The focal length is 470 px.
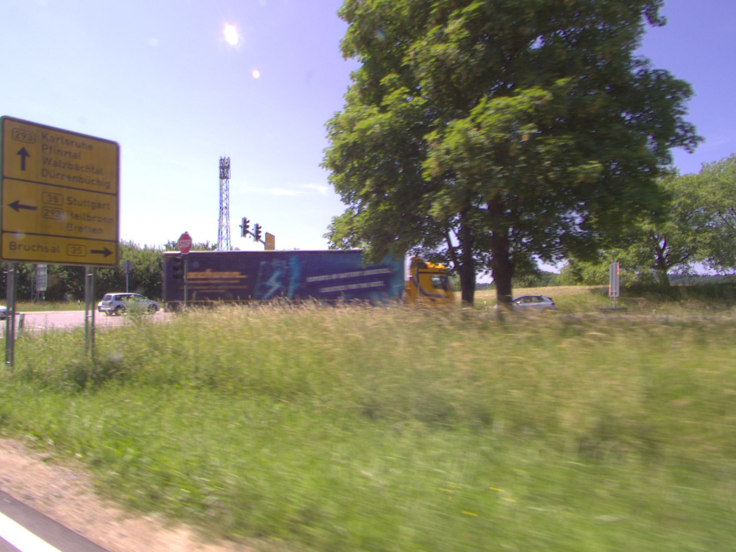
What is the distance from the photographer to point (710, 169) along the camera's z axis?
4891 centimetres

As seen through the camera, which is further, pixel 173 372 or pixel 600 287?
pixel 600 287

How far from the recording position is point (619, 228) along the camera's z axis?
10878mm

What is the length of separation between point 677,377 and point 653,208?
19.0ft

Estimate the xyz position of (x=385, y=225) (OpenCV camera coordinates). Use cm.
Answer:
(52, -148, 1425)

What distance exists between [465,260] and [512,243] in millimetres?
2611

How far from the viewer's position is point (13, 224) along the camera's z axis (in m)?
8.07

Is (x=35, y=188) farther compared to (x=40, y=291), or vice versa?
(x=40, y=291)

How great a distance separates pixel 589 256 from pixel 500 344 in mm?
7370

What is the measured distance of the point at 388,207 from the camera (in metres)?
15.4

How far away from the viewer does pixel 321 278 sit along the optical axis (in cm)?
2582

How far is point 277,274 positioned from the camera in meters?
25.9

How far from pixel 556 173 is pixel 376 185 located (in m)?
4.46

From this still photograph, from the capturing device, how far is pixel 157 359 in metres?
7.60

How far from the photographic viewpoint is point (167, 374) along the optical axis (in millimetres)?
7471

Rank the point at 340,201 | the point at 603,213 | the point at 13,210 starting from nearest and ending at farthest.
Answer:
the point at 13,210 → the point at 603,213 → the point at 340,201

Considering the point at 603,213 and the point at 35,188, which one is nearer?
the point at 35,188

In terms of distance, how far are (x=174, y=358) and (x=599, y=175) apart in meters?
8.43

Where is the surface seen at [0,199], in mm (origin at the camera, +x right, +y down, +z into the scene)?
(-6414, -1278, 7905)

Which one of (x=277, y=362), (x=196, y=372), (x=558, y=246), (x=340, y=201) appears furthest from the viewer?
(x=340, y=201)

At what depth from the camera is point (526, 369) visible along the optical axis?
5756 millimetres

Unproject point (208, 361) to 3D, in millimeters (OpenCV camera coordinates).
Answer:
(-2438, 1250, 6975)

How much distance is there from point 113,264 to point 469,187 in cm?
752
